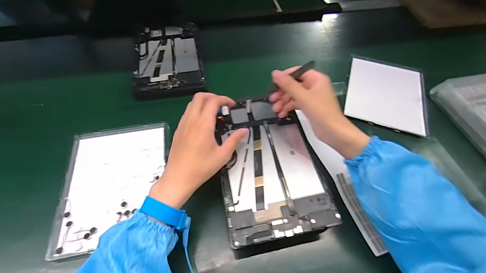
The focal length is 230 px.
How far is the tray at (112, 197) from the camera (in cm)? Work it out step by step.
Opposite edges: (165, 123), (46, 260)
True span ≈ 30.3 cm
Apparent span = √((165 − 46)² + (260 − 123)²) = 181 px
Distance = focal length × true span / apparent span = 230 × 30.3 / 181 = 38.5 cm
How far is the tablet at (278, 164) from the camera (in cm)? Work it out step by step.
Opposite edges: (256, 99), (287, 238)
True span ≈ 22.2 cm
Apparent span = √((287 − 256)² + (238 − 99)²) = 142 px
Distance = focal length × true span / apparent span = 230 × 22.2 / 142 = 36.0 cm
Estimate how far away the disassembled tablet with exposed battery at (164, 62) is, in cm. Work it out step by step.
Opposite edges: (169, 26), (169, 97)
True span ≈ 16.9 cm
Apparent span = 97 − 26 = 71 px
Distance = focal length × true span / apparent span = 230 × 16.9 / 71 = 54.7 cm
